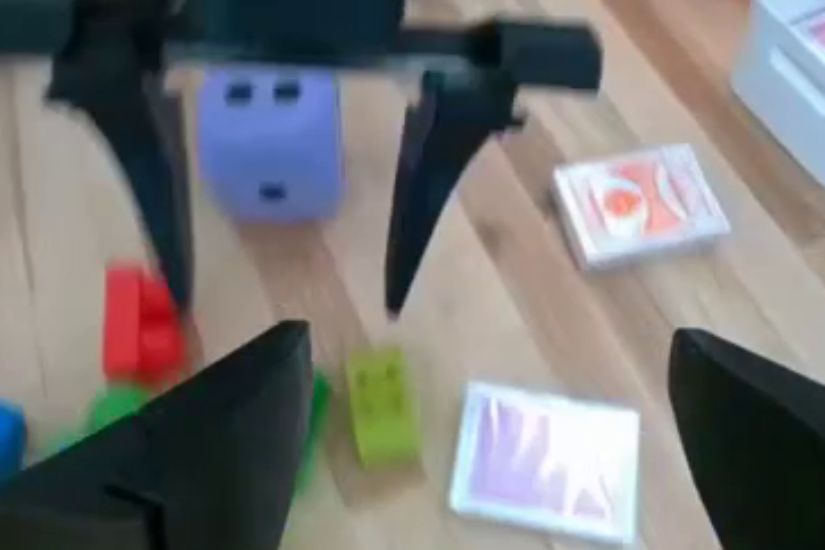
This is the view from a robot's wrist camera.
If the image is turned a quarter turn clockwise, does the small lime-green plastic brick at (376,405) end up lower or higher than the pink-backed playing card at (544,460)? higher
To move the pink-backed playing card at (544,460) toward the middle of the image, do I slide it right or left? left
